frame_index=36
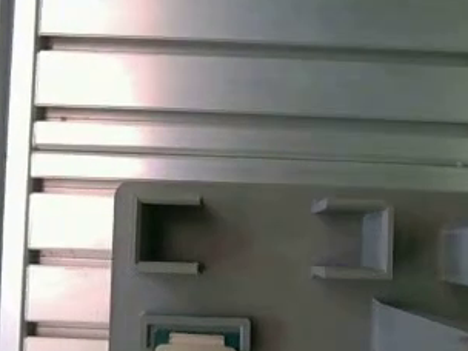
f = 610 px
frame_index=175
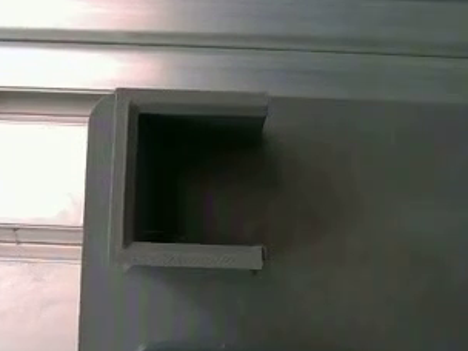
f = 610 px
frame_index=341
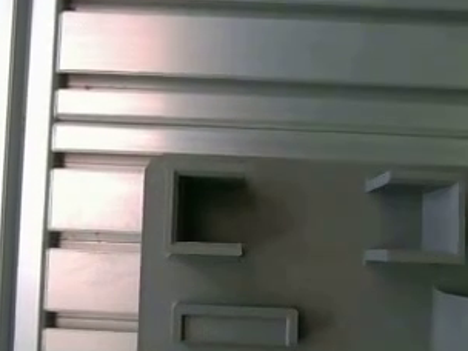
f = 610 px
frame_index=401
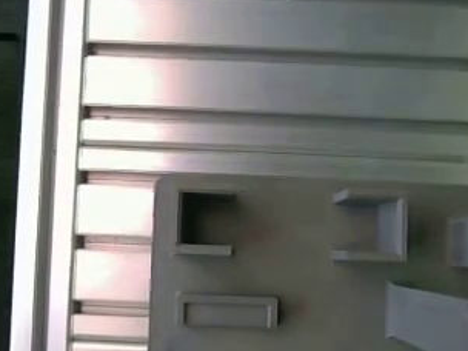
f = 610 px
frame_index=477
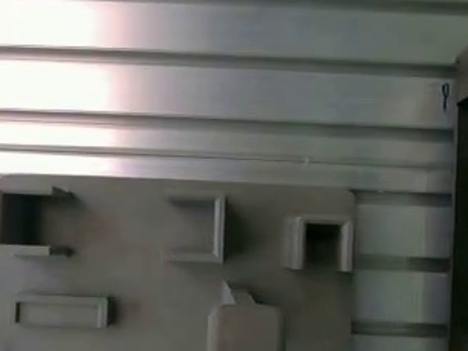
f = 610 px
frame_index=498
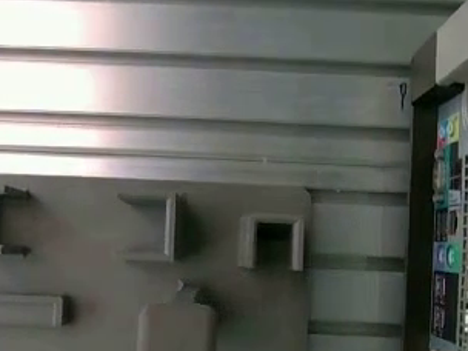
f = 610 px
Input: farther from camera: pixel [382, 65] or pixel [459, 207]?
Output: Pixel [382, 65].
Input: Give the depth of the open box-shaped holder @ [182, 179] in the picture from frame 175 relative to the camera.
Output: 17.0cm.
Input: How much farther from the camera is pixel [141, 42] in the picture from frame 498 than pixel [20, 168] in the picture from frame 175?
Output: 20.8cm.
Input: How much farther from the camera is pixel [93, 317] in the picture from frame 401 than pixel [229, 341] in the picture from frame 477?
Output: 14.4cm.
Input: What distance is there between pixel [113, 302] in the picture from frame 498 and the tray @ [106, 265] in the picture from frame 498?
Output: 2.2cm.
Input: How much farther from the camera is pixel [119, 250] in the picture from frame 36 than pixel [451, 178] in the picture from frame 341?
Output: 6.7cm.
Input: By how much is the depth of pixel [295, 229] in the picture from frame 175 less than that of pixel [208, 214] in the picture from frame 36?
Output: 16.3cm.
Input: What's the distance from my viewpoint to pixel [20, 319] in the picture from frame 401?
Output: 36.3cm.
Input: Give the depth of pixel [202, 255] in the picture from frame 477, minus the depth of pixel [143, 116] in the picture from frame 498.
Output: -5.5cm.
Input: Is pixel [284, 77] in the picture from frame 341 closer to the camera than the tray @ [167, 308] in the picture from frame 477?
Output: Yep.
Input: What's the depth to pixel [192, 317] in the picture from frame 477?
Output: 35.9cm.
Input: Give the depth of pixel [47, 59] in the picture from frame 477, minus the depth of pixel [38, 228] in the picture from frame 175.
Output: 20.7cm.
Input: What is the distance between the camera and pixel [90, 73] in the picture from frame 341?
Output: 31.1cm.
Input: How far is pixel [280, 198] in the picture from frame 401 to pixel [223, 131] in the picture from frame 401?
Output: 5.4cm.
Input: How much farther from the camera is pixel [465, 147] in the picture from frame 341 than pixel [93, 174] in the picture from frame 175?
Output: 13.9cm.
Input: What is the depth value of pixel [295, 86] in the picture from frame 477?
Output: 38.4cm.
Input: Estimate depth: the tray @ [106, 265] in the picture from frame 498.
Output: 36.1cm.
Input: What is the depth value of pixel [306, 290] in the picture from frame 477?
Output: 36.4cm.
